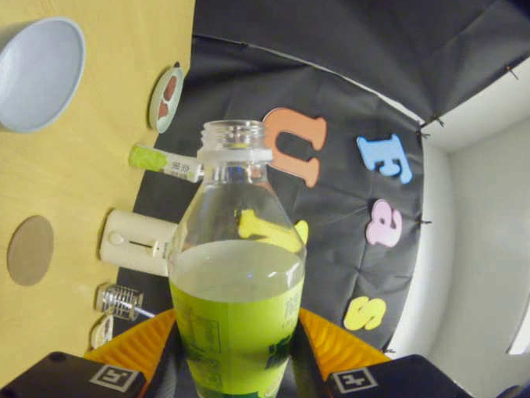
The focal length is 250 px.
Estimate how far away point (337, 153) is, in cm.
97.5
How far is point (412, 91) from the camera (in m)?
0.973
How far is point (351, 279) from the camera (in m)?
0.941
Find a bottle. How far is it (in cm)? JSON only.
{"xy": [236, 251], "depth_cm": 9.4}
